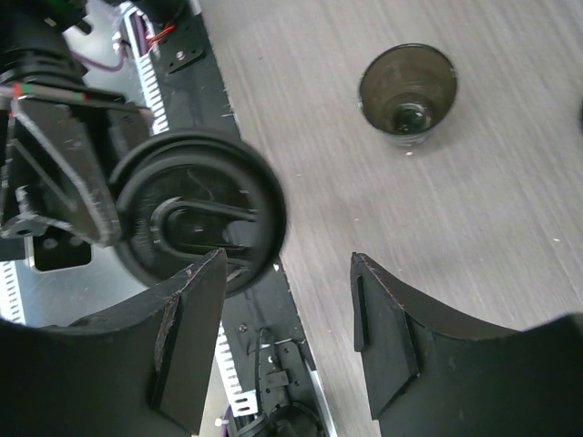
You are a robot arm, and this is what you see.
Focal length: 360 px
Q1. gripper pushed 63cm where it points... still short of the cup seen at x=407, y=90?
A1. No.

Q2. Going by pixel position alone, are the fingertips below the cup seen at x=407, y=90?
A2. Yes.

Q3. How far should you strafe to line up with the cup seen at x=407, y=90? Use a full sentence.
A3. The sideways correction needed to align the end effector with the cup seen at x=407, y=90 is 127mm to the right.

